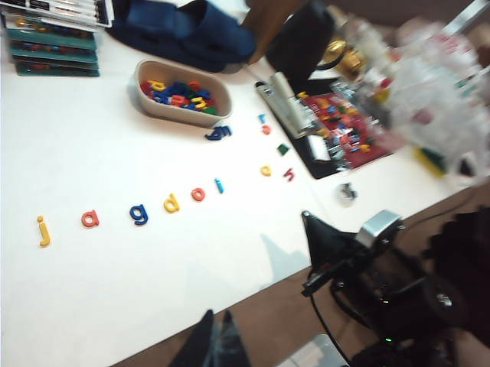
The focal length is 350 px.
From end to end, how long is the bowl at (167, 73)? 7.3 in
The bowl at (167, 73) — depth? 27.0 in
